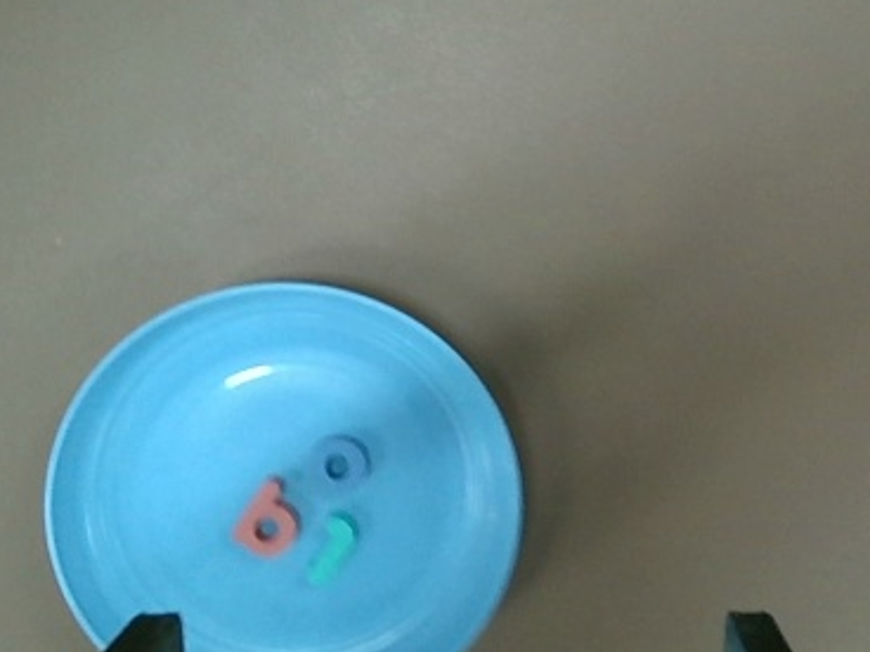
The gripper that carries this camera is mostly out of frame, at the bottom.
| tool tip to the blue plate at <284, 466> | 25.7 cm |
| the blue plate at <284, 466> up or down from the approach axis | down |
